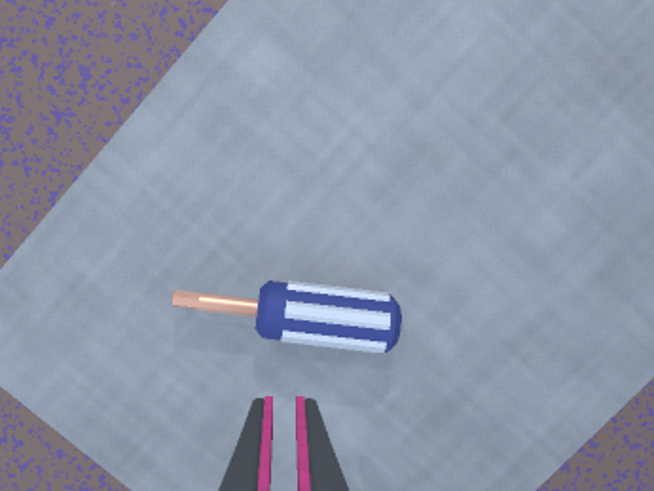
As the crow flies, the screwdriver at x=311, y=313 to pixel x=632, y=18 is 16.1 cm.
Out of the screwdriver at x=311, y=313 and pixel x=359, y=391, the one further from the camera is pixel x=359, y=391.
The distance between the lens and pixel x=649, y=29 is 21.2 cm.
Pixel x=417, y=332 has a depth from the camera of 22.9 cm.
Seen from the camera, pixel x=76, y=38 lies at a depth of 19.5 cm.
The camera is separated from pixel x=237, y=21 by 19.9 cm.
The camera is separated from pixel x=285, y=209 by 21.4 cm.
The camera is separated from pixel x=632, y=18 by 21.1 cm.
